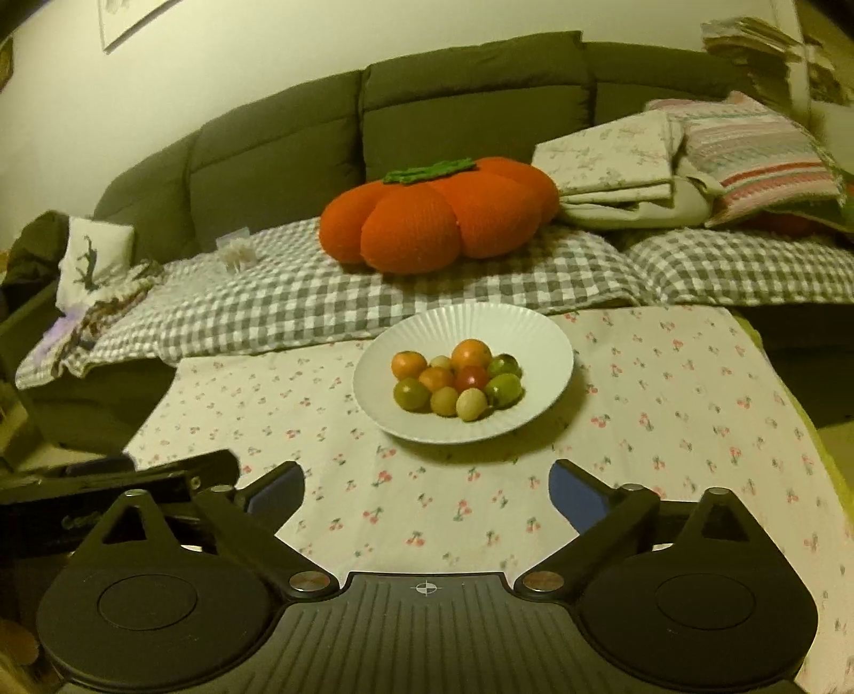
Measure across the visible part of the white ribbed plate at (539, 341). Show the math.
Actual size ≈ 20.5 cm
Edge pixels: (353, 390), (573, 357)
Size in pixels = sqrt((573 - 353)^2 + (390 - 357)^2) = 222 px
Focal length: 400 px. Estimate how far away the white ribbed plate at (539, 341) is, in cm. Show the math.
Depth = focal length * actual size / size in pixels = 400 * 20.5 / 222 = 36.9 cm
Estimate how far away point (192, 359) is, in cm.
54.0
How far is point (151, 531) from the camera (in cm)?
6.1
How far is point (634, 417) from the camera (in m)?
0.319
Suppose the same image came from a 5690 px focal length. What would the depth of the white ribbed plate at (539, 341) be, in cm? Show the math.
Depth = focal length * actual size / size in pixels = 5690 * 20.5 / 222 = 525.4 cm
